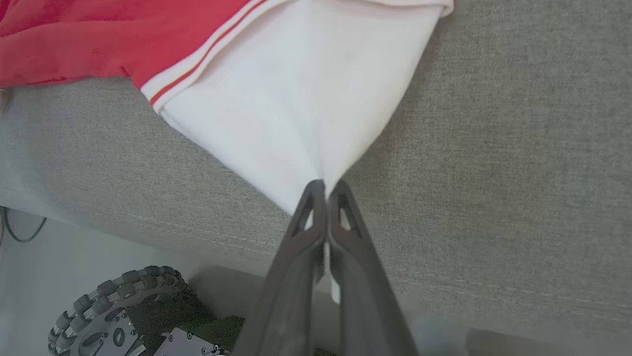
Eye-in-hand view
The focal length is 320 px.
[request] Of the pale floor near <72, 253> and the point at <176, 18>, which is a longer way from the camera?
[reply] The pale floor near <72, 253>
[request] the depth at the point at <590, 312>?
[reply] 0.114 metres
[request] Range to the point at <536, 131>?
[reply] 0.106 metres
